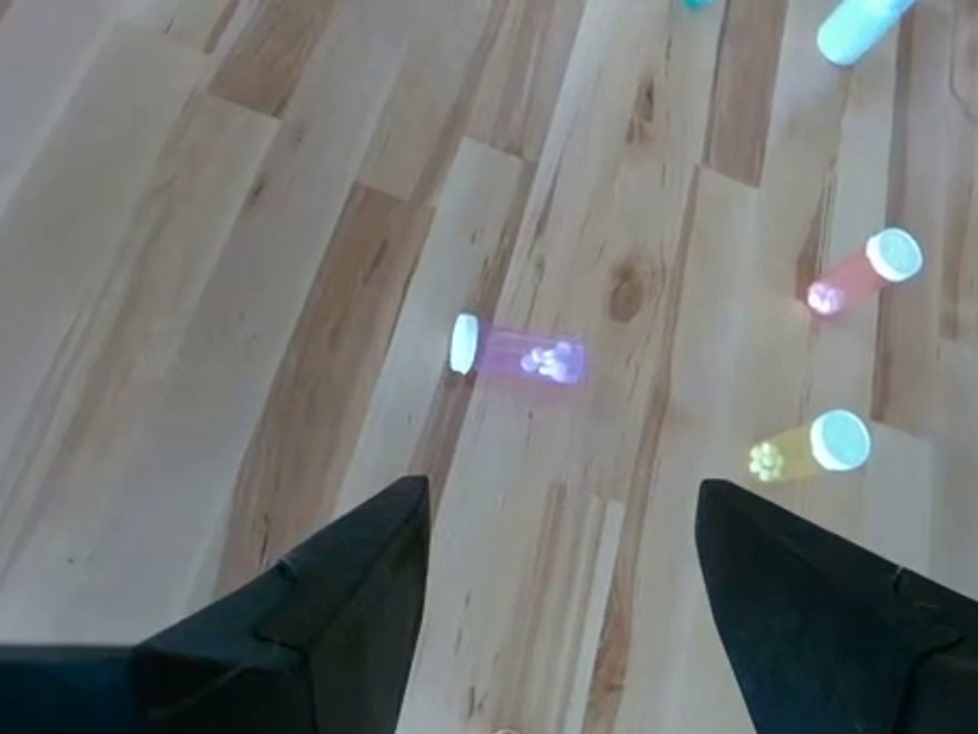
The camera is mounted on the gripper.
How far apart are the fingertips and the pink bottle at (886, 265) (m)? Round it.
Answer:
0.31 meters
